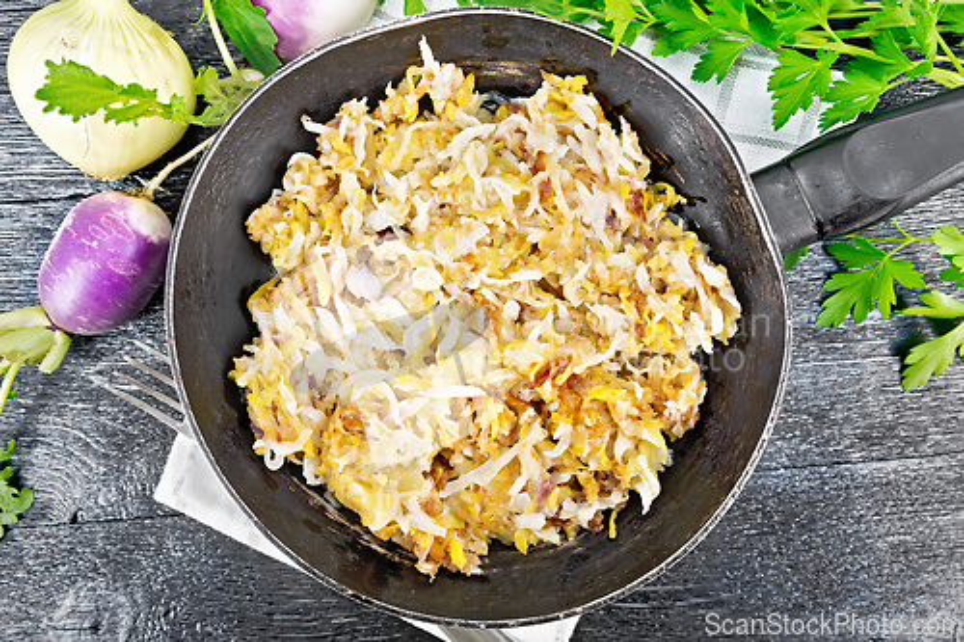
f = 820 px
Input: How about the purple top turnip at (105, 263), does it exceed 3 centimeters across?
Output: Yes
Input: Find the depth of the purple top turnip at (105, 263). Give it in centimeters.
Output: It's 32.1 centimeters away.
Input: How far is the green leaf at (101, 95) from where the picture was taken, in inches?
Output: 11.3 inches from the camera.
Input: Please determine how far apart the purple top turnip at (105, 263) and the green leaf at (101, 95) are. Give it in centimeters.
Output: That's roughly 6.7 centimeters.
